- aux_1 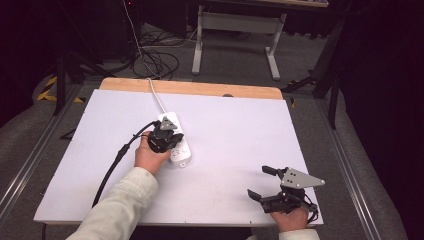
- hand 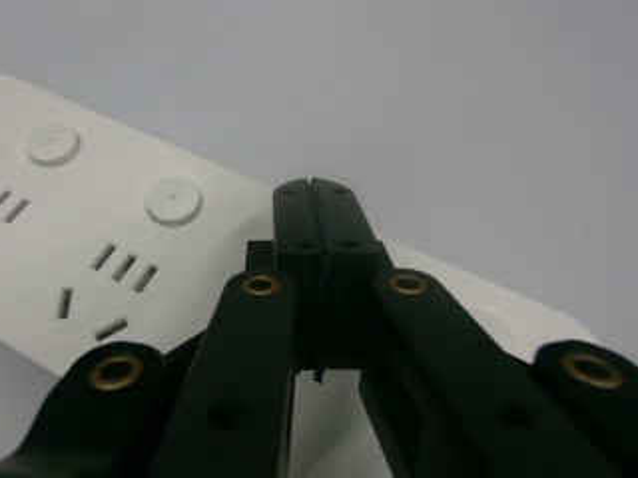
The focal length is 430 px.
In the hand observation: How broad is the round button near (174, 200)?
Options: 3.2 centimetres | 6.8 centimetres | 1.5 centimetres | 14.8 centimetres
1.5 centimetres
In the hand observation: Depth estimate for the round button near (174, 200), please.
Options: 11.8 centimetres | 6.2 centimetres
11.8 centimetres
